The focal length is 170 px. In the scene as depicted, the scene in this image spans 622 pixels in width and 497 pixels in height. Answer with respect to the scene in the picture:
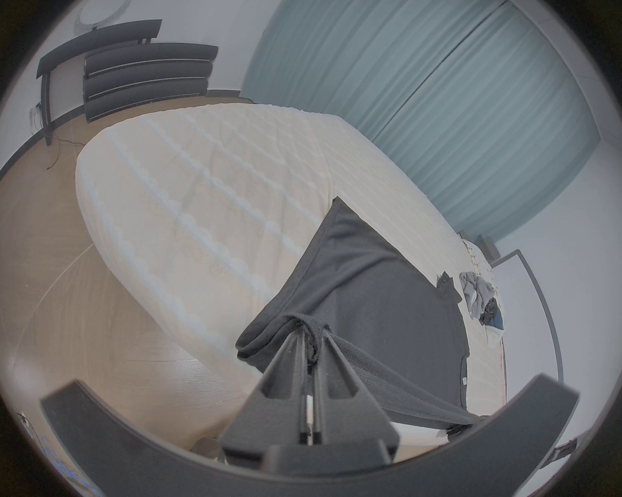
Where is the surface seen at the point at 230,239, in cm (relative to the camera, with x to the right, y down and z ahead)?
(-9.7, -1.1, 19.2)

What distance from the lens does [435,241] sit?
0.640 m

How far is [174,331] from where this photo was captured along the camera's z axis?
0.134m

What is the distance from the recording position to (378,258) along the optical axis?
31.2 centimetres

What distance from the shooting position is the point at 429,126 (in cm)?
103.2

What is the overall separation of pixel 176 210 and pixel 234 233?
8.1 centimetres

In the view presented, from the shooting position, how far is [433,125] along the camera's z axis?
3.300 ft

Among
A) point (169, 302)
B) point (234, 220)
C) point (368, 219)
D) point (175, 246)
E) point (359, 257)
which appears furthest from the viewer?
point (368, 219)

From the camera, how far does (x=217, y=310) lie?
149 millimetres

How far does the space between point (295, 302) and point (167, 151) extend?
12.09 inches

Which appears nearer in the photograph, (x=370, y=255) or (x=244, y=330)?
(x=244, y=330)

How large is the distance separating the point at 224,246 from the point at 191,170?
14.2 cm

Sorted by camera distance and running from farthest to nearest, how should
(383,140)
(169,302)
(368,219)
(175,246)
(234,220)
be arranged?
(383,140), (368,219), (234,220), (175,246), (169,302)

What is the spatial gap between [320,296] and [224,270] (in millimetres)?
118

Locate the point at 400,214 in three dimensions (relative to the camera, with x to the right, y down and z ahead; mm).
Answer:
(318, -121, 541)

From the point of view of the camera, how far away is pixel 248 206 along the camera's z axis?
0.229 m

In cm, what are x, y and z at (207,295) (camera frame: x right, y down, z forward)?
(-10.5, 4.7, 15.1)

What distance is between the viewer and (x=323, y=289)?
215 mm

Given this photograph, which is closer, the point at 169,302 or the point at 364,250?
the point at 169,302

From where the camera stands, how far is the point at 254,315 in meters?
0.166

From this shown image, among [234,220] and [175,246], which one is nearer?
[175,246]

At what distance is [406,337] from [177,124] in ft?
1.937

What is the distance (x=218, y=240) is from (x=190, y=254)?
3.6cm
